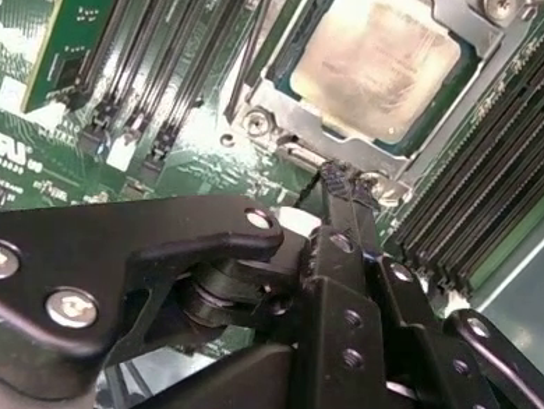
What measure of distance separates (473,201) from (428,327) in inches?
4.18

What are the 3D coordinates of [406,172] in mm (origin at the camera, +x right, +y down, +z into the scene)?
(47, -11, 193)

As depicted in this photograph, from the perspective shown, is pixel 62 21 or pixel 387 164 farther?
pixel 387 164

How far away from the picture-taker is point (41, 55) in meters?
0.147

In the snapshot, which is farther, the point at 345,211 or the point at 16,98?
the point at 16,98

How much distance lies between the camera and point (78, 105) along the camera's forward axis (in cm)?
18.2

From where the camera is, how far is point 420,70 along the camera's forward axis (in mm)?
173

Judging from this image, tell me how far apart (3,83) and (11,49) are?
0.040ft

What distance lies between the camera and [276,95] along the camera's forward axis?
17.9 cm

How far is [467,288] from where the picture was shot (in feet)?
0.685

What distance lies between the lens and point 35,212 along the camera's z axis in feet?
0.272

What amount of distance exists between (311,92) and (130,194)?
7.7 cm

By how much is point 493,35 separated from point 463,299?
9.7cm

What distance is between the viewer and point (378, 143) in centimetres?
18.6

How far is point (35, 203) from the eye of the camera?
0.208 metres

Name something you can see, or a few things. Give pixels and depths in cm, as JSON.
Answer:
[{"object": "cpu cover", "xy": [474, 78], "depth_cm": 17.7}]

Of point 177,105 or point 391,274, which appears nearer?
point 391,274

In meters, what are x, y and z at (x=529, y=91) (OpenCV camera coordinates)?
(0.085, -0.038, 0.181)
